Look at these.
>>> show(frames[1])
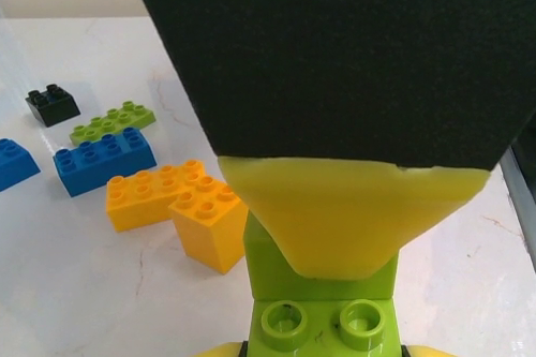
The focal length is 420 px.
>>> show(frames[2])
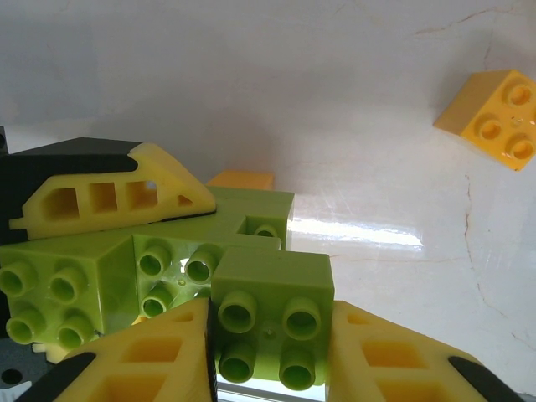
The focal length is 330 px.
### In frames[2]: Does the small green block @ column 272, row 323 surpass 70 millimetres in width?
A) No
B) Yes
A

